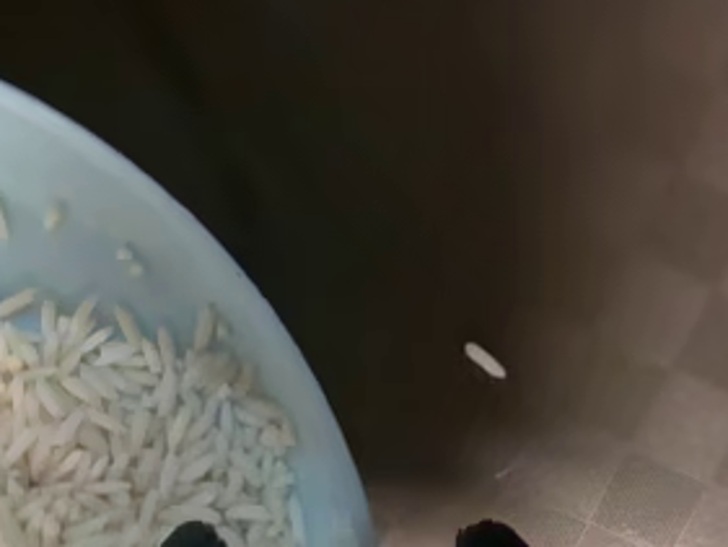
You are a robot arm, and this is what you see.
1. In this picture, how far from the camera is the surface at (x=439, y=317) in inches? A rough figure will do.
The depth is 5 inches.
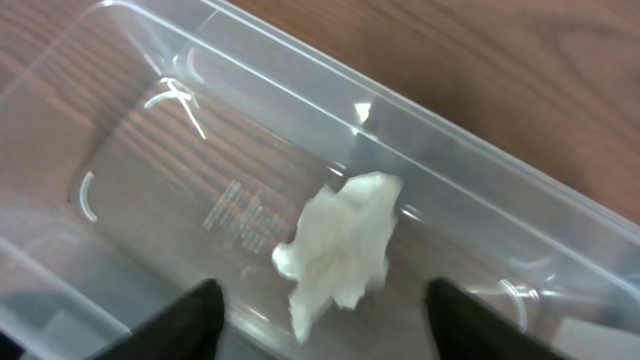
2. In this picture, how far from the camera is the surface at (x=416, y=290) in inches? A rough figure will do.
The depth is 8 inches.
